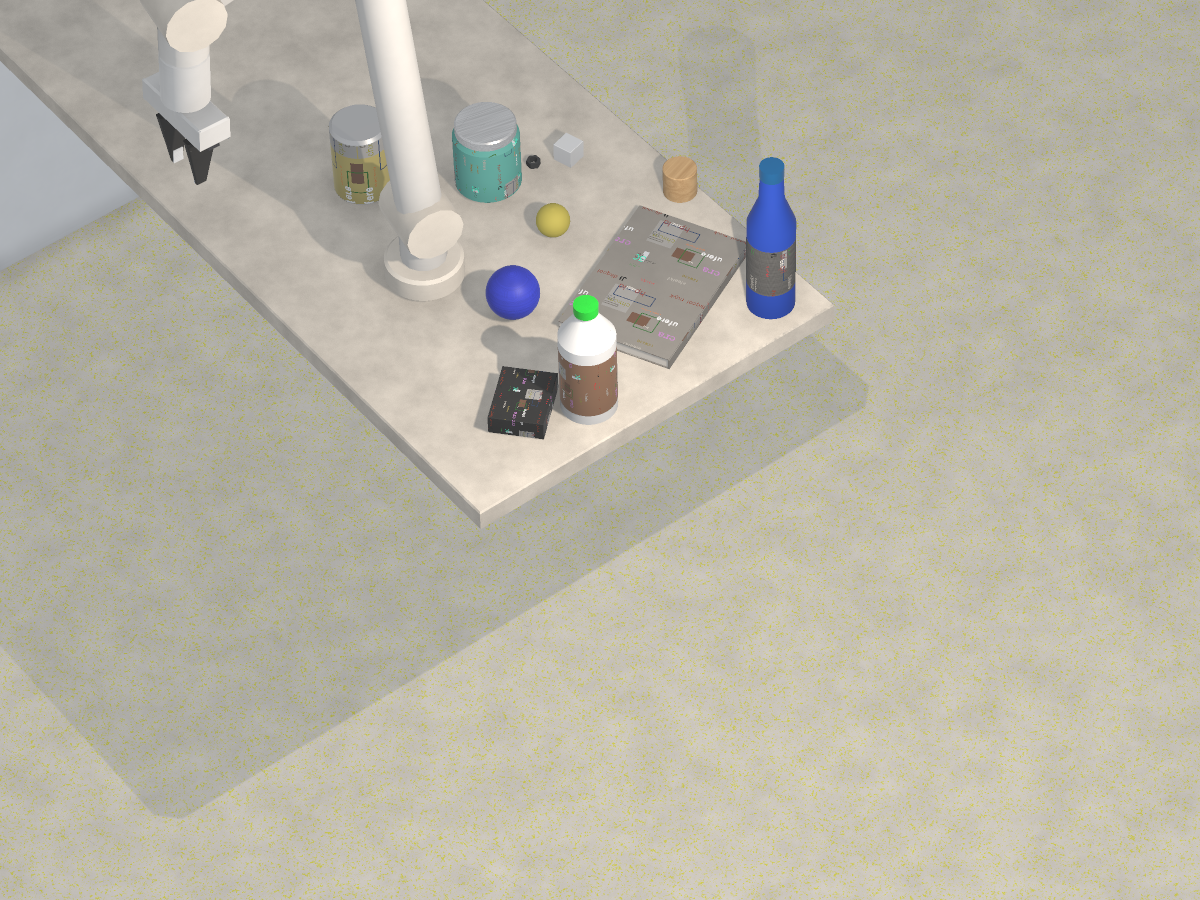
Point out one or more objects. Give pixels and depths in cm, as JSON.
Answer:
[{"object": "box", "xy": [522, 402], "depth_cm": 541.5}]

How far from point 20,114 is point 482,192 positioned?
3.306 feet

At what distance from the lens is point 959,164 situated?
667.2 cm

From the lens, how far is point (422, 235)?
548.7 centimetres

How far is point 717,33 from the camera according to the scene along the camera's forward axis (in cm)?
687.4

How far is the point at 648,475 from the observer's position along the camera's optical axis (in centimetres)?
627.2

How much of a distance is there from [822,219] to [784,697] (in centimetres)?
89.7

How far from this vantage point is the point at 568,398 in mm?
5404

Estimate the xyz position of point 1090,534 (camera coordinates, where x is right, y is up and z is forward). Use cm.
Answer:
(66.8, -11.5, 618.1)

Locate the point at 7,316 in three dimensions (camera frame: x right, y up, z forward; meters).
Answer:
(-0.849, 0.191, 6.505)

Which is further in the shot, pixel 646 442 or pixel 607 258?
pixel 646 442

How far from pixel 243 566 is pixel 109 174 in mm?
733

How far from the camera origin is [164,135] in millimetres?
5254

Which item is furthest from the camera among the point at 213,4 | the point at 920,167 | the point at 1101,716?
the point at 920,167

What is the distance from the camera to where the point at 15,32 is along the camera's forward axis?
5.91m

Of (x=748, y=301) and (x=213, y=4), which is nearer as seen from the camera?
(x=213, y=4)

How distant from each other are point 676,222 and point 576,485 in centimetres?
72.6

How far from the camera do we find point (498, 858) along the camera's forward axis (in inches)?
229.63
